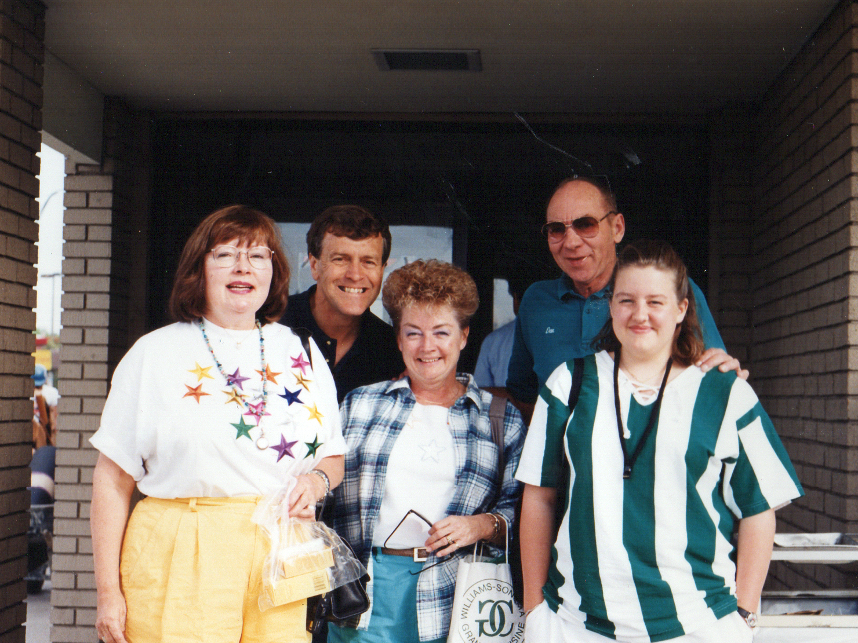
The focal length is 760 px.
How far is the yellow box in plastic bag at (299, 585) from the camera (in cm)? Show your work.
Endpoints: (269, 594), (328, 578)
True size ≈ 19.5 cm
Size in the image = √((328 − 269)² + (594 − 578)²) = 61 px
Distance = focal length × true size / size in the image = 760 × 19.5 / 61 = 243.0 cm
